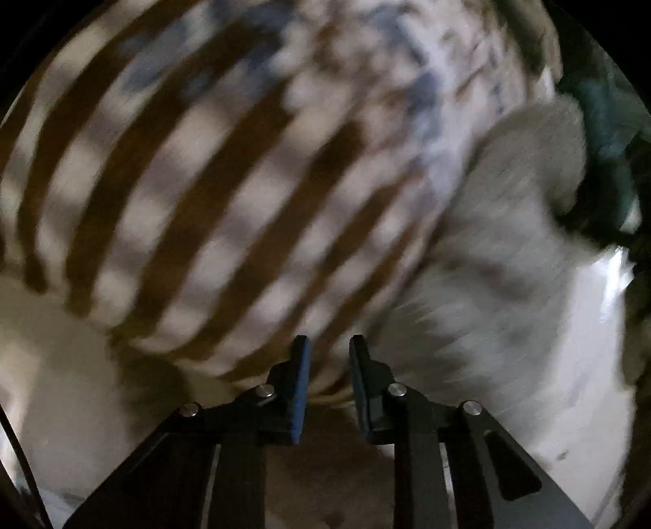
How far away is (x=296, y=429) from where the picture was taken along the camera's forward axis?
0.209 ft

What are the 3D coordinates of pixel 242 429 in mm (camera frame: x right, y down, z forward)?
(-24, 45, 60)

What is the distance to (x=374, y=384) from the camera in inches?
3.22

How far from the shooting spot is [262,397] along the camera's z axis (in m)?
0.073

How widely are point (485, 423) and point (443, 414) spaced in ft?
0.050

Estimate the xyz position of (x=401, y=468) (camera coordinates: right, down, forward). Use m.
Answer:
(0.019, 0.049, 0.047)

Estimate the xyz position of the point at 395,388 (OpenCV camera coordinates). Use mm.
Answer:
(23, 38, 75)

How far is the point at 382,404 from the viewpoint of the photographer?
73mm

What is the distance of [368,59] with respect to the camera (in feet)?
0.297

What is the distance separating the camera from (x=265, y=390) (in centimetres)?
7.6

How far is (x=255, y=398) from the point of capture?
0.239 feet

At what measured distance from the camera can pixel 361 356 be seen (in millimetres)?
96

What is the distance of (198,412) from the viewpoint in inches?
2.49

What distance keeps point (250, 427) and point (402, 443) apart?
43 millimetres

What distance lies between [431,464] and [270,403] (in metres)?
0.052
